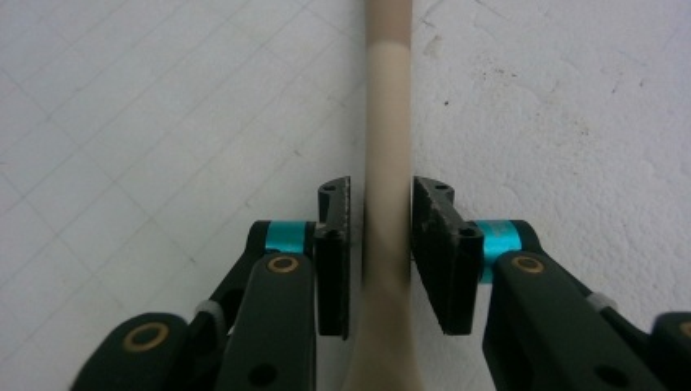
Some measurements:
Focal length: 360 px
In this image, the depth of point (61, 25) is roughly 13.9 cm.
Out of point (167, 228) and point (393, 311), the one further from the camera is point (167, 228).
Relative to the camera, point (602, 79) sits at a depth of 12.5 cm.
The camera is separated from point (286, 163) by 11.9 cm.
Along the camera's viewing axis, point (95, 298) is 10.8 cm out.
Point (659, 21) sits 13.1 cm from the camera.
